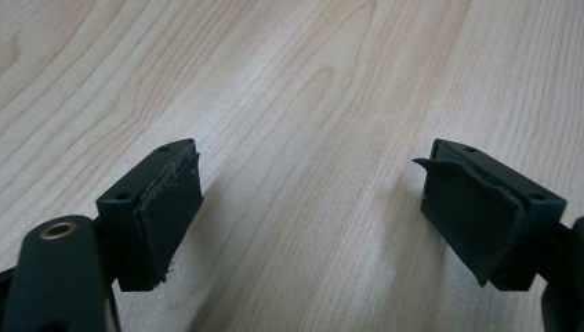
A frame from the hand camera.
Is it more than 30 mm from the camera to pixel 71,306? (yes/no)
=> Yes.
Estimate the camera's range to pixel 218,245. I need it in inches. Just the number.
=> 4.0
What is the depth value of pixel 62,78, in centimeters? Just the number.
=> 12.6
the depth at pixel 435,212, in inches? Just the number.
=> 3.7
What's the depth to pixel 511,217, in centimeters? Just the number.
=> 6.6
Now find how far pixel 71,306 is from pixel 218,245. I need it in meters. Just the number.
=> 0.055
